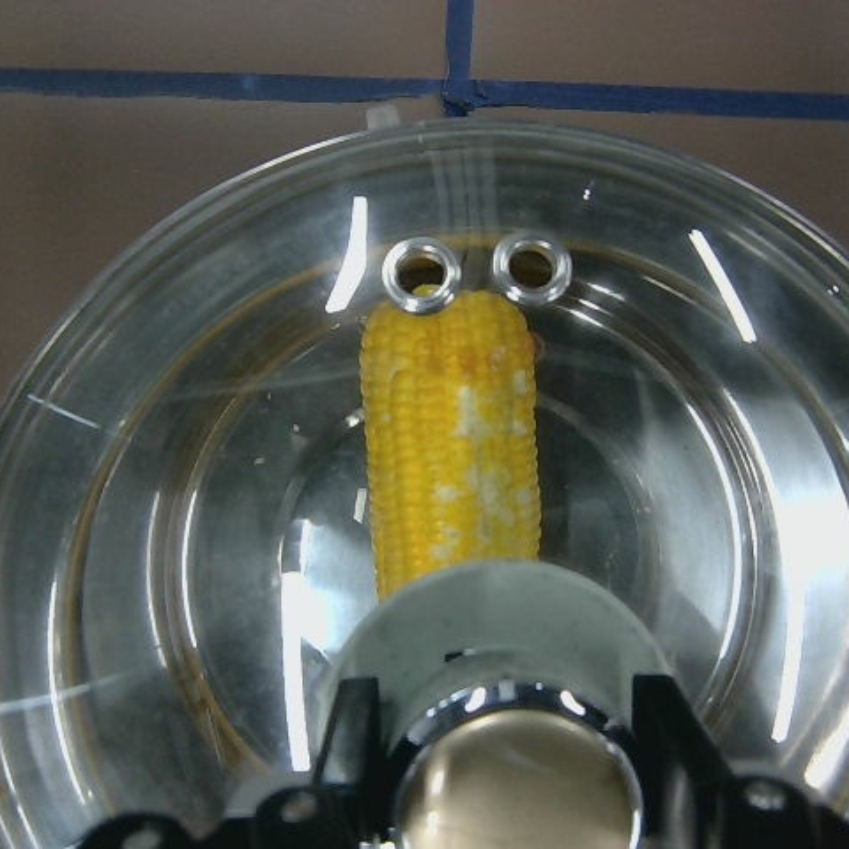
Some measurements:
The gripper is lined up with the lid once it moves 74 mm right and 39 mm up.
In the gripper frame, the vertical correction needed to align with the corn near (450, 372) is 64 mm up.
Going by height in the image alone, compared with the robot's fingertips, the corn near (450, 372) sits higher.
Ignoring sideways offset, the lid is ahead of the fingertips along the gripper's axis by 64 mm.
